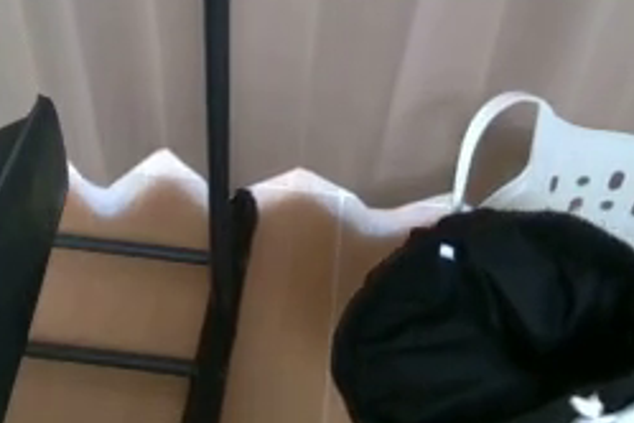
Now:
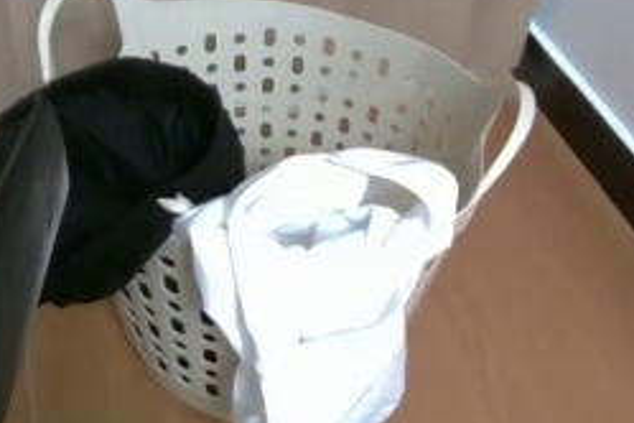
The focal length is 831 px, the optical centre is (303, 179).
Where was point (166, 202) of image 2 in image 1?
[578, 401]
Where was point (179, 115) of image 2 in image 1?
[598, 287]
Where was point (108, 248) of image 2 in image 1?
out of view
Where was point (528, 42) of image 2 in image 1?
out of view
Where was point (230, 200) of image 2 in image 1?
out of view
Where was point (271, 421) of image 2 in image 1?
out of view
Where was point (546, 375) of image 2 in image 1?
out of view
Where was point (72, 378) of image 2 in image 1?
out of view
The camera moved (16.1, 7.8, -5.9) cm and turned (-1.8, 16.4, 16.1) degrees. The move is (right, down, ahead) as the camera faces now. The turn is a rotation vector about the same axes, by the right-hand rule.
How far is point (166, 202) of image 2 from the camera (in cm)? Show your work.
In image 1: (578, 401)
Lens distortion: small
With the camera's turn undone = (578, 401) rotated by (1.8, -16.4, -16.1) degrees = (376, 314)
Parallax in x = 376 - 166 = 210 px
Pixels from centre = 376 - 303 = 73 px
Depth = (focal length × move right - pixels from centre × move ahead) / parallax = (831 × 16.1 - 73 × (-5.9)) / 210 = (13379.1 - (-430.7)) / 210 = 13809.8 / 210 = 65.8 cm
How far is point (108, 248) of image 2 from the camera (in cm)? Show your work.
In image 1: out of view, so can't triangulate
Depth by eye ≈ 64.3 cm
